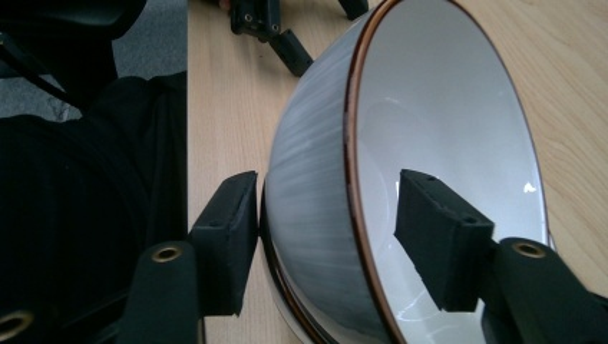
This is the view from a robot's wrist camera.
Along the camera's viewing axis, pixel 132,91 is 30.0cm out.
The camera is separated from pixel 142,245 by 23.9cm.
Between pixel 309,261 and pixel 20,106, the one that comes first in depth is pixel 309,261.
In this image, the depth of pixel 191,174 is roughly 22.3cm.
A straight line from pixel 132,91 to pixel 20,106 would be 108.1cm long.
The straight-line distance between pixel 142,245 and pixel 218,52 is 17.8cm.
